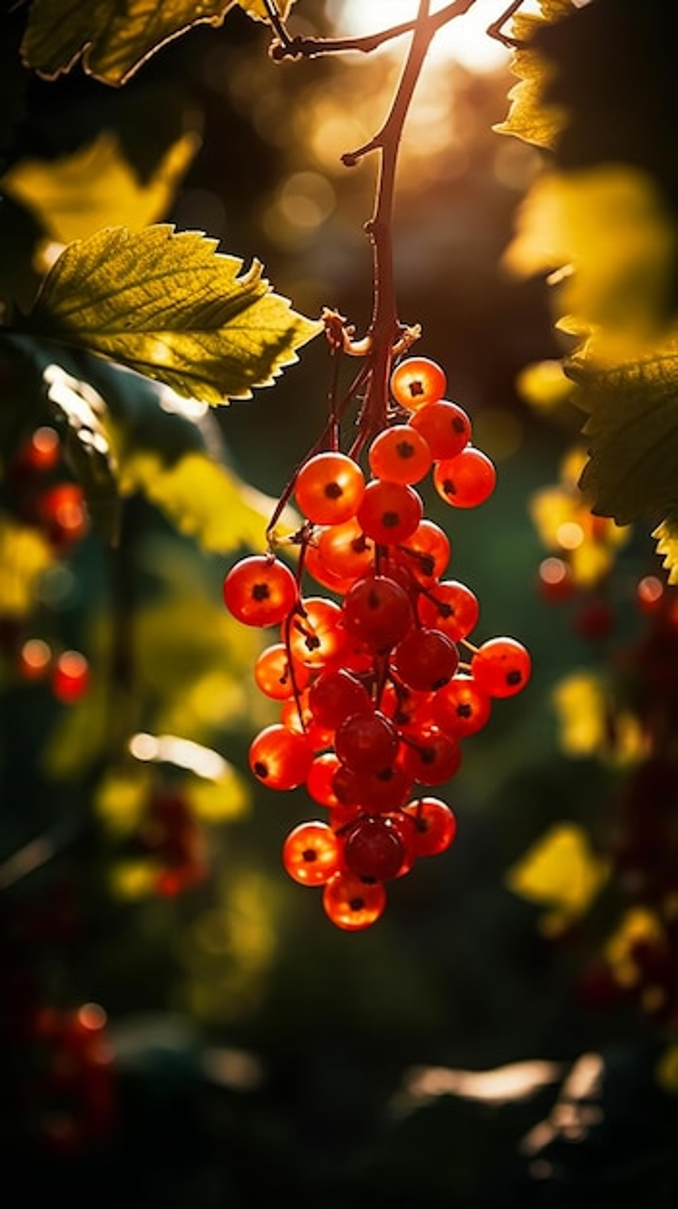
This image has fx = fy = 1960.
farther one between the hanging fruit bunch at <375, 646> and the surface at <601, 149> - The hanging fruit bunch at <375, 646>.
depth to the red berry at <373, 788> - 10 in.
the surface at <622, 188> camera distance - 7 in.
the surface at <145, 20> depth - 10 in.
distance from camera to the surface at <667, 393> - 10 in.
